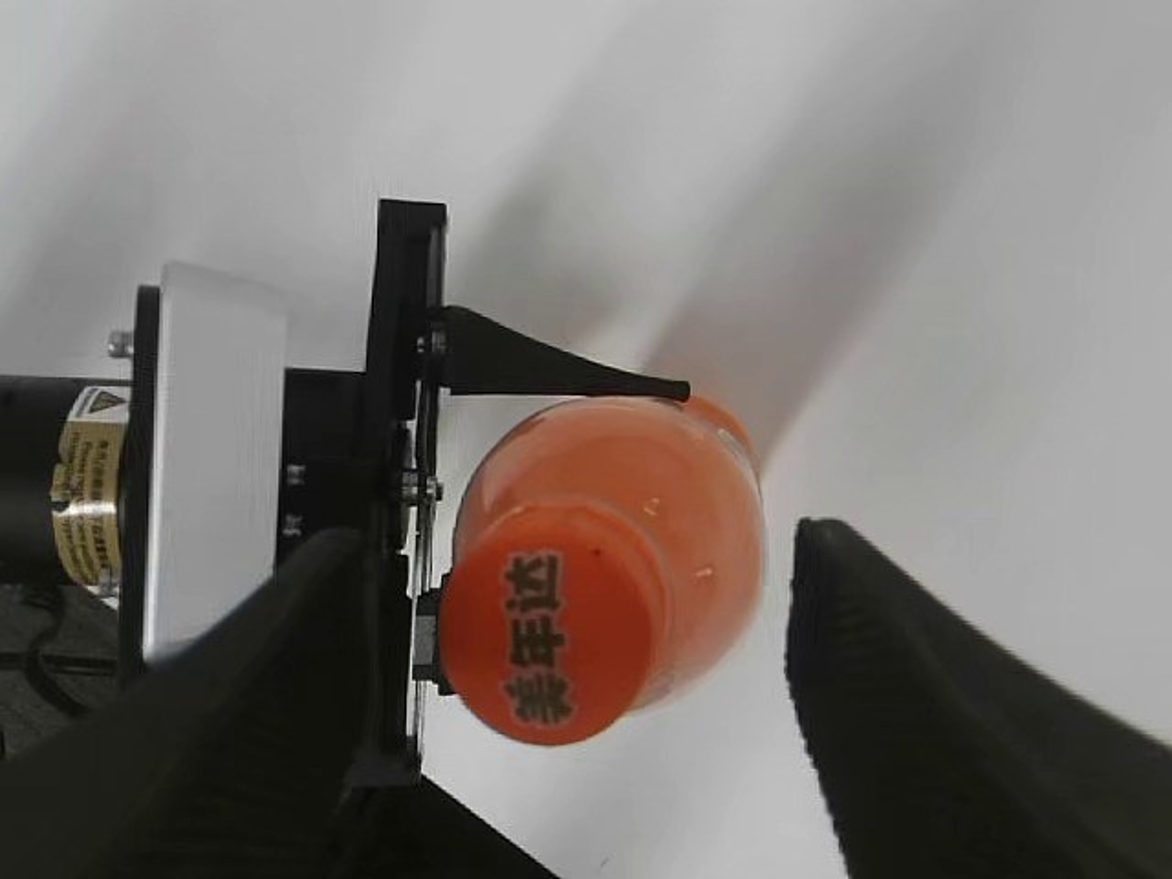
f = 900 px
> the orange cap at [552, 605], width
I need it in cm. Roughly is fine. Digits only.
3
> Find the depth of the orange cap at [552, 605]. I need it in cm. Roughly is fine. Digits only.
12
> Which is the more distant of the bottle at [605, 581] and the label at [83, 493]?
label
